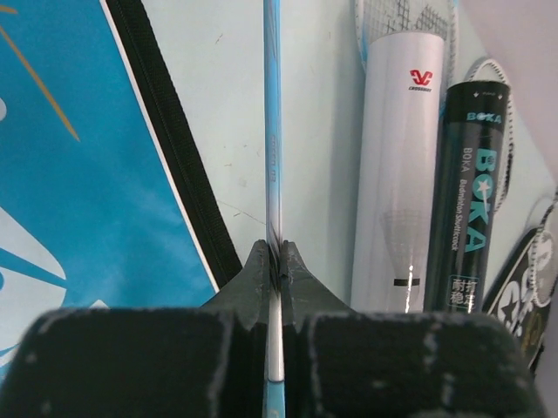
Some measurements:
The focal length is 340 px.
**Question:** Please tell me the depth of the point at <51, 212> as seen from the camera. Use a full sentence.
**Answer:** The point at <51, 212> has a depth from the camera of 17.7 centimetres.

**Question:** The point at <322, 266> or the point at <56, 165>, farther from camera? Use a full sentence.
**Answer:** Checking the point at <322, 266> against the point at <56, 165>, the farther from the camera turns out to be the point at <322, 266>.

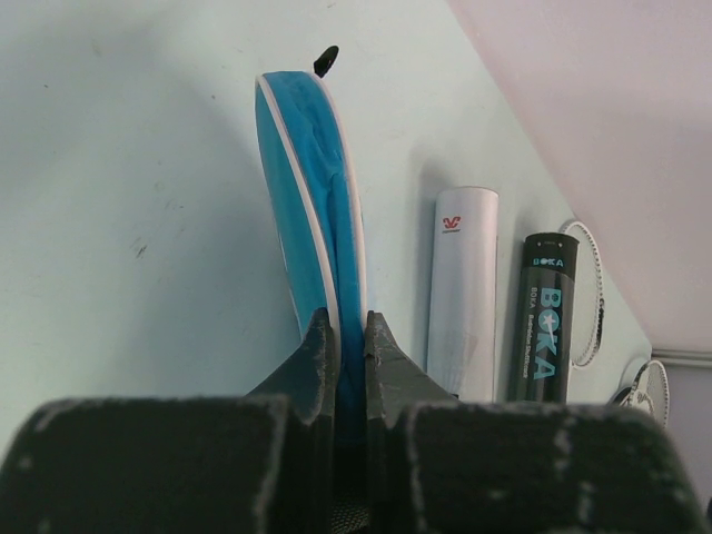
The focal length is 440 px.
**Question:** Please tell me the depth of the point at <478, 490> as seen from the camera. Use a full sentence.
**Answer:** The point at <478, 490> has a depth from the camera of 3.1 centimetres.

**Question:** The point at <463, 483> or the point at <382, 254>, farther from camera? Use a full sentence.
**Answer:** Checking the point at <463, 483> against the point at <382, 254>, the farther from the camera turns out to be the point at <382, 254>.

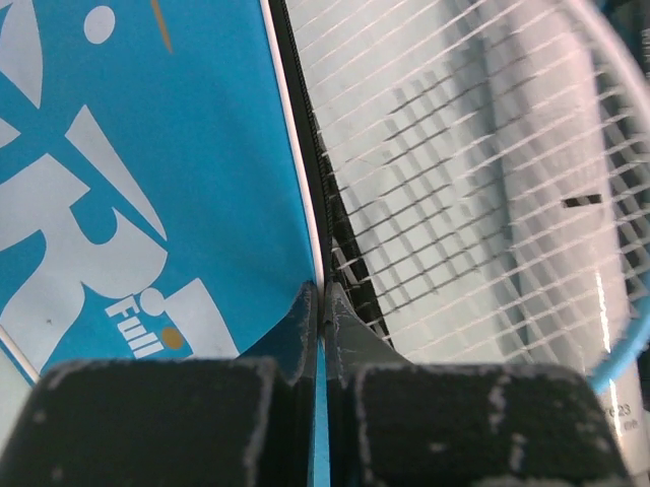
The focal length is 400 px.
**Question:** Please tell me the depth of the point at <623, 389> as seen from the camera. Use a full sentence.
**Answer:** The point at <623, 389> has a depth from the camera of 26.0 centimetres.

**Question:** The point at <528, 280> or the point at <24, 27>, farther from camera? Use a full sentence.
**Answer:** Checking the point at <528, 280> against the point at <24, 27>, the farther from the camera turns out to be the point at <528, 280>.

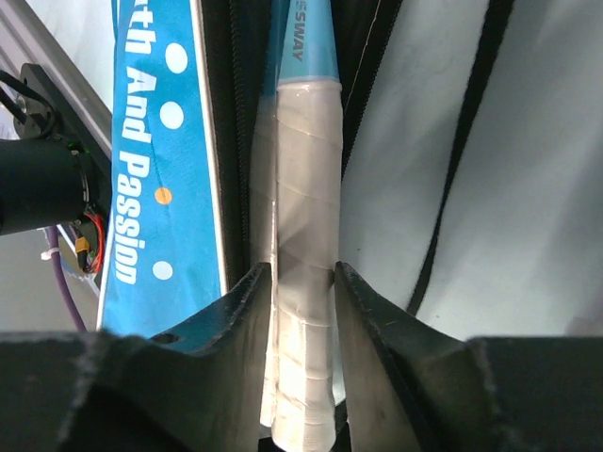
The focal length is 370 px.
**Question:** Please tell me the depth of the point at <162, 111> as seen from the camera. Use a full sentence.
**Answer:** The point at <162, 111> has a depth from the camera of 16.4 centimetres.

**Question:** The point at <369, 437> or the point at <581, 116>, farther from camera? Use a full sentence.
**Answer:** Checking the point at <369, 437> against the point at <581, 116>, the farther from the camera turns out to be the point at <581, 116>.

